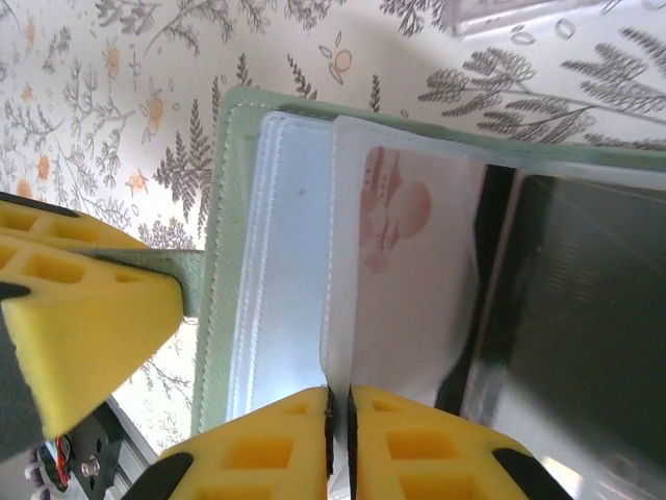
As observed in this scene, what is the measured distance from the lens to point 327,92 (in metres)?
0.153

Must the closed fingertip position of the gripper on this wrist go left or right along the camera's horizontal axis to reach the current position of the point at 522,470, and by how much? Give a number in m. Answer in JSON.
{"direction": "right", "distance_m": 0.025}

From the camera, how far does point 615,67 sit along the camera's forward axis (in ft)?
0.329

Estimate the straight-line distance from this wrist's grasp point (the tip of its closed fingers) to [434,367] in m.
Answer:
0.038

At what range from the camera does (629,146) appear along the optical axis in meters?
0.100

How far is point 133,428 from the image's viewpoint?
0.861 ft

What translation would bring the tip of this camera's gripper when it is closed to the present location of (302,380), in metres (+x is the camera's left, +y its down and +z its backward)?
(0.010, -0.003, -0.009)

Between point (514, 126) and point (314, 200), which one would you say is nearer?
point (314, 200)

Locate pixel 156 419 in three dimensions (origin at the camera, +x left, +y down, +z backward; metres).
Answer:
(0.109, 0.103, -0.244)

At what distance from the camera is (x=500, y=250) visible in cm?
11.3

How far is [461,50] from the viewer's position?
0.122 m

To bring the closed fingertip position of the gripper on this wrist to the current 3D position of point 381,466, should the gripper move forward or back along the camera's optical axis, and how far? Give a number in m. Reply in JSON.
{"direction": "back", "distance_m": 0.034}

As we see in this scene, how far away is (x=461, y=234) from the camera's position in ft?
0.372

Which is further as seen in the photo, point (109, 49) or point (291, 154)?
point (109, 49)

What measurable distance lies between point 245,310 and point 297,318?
13 mm

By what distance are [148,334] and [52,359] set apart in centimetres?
2.3

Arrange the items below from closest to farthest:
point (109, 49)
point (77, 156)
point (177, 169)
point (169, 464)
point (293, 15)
point (169, 464)
point (293, 15)
point (177, 169)
point (109, 49)
point (77, 156)

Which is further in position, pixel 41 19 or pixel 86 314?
pixel 41 19

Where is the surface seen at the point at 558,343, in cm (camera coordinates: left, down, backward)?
(-5.8, 2.4, -10.5)

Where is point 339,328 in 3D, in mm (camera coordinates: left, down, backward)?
(-1, 17, -90)

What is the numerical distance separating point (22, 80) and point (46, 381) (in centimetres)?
36.7

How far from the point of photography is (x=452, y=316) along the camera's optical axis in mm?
117

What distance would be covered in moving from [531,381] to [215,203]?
0.096 metres

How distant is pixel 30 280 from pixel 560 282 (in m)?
0.122

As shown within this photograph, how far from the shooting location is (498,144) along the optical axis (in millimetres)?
117

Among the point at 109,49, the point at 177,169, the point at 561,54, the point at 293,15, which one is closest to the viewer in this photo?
the point at 561,54
